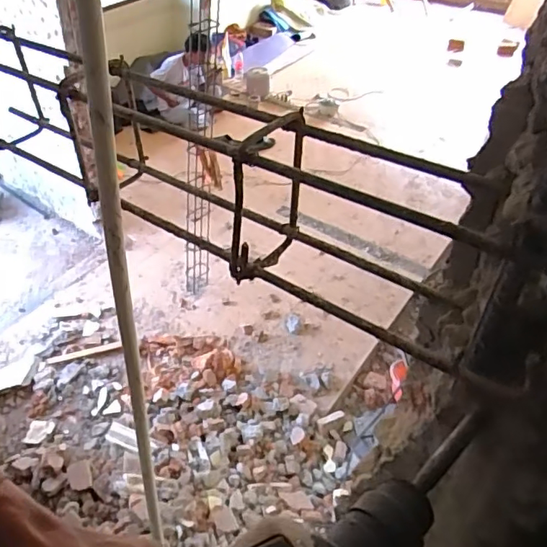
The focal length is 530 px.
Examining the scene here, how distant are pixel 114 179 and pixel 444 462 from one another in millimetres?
355

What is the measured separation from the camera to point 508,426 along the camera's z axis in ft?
1.31

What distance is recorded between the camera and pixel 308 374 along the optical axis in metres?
2.81

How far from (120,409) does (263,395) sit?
0.70 meters

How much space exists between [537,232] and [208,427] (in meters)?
2.37

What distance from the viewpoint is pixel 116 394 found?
2.63 metres

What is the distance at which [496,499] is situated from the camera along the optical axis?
1.581 ft

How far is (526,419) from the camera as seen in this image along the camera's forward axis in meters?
0.40

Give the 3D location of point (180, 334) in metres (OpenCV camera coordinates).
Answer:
(-0.533, 0.328, 2.925)

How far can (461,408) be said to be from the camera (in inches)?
16.46

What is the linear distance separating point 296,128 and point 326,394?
7.995 feet

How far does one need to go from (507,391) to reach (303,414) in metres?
2.34

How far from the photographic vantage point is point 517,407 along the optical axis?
39.3 centimetres

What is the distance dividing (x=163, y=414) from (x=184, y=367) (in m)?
0.30

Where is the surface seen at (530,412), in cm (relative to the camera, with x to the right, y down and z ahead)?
(16.7, 9.1, 39.4)

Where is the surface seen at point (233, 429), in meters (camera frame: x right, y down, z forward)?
(-0.210, 0.713, 2.534)

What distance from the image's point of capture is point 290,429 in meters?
2.57

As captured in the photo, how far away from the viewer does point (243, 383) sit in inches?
107.82
